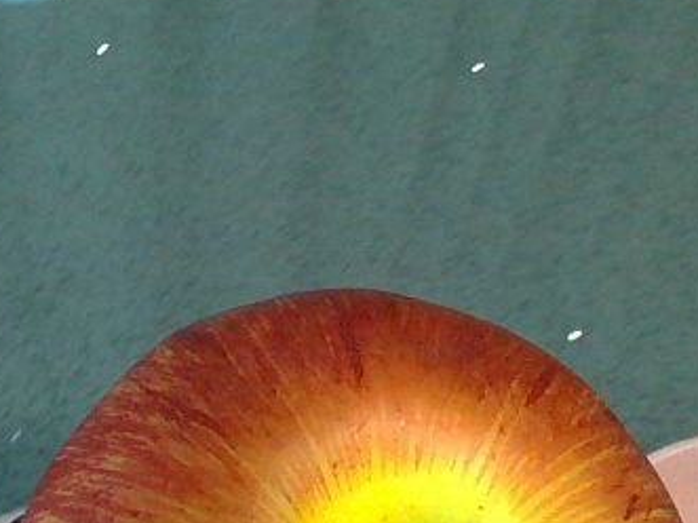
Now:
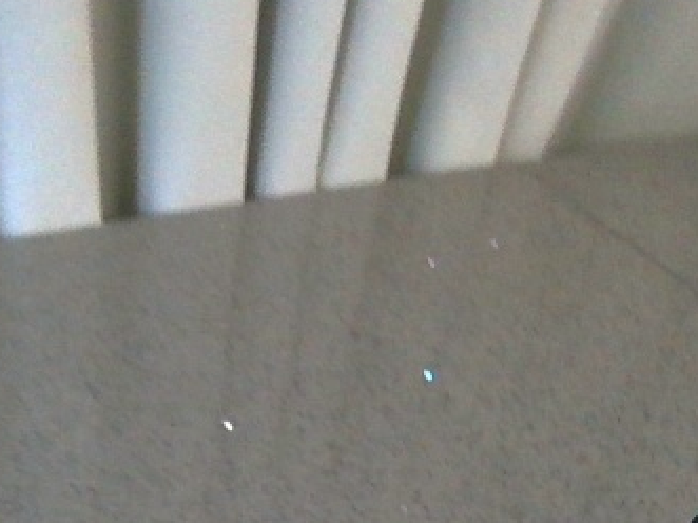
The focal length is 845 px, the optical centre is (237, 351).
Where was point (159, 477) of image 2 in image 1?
[438, 211]
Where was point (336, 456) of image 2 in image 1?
[626, 199]
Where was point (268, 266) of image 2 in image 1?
[516, 8]
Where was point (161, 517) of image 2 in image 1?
[449, 249]
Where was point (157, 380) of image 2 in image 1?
[416, 117]
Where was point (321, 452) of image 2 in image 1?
[609, 194]
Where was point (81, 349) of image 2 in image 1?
[328, 83]
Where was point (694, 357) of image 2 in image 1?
out of view
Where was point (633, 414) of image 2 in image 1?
out of view
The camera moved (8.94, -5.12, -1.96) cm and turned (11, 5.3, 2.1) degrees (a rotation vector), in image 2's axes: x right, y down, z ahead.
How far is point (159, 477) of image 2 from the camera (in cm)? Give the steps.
Match in image 1: (438, 211)
Lens distortion: small
Corrected for the turn = (438, 211) rotated by (-11, -5.3, -2.1) degrees = (352, 370)
Shift in x = 352 − 159 = 193 px
Pixels from centre = 352 − 237 = 115 px
Depth = (focal length × move right − pixels from centre × move ahead) ÷ shift = (845 × 8.94 − 115 × (-1.96)) ÷ 193 = (7554.3 − (-225.4)) ÷ 193 = 7779.7 ÷ 193 = 40.3 cm
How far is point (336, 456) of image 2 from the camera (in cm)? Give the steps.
Match in image 1: (626, 199)
Lens distortion: small
Corrected for the turn = (626, 199) rotated by (-11, -5.3, -2.1) degrees = (527, 353)
Shift in x = 527 − 336 = 191 px
Pixels from centre = 527 − 237 = 290 px
Depth = (focal length × move right − pixels from centre × move ahead) ÷ shift = (845 × 8.94 − 290 × (-1.96)) ÷ 191 = (7554.3 − (-568.4)) ÷ 191 = 8122.7 ÷ 191 = 42.5 cm
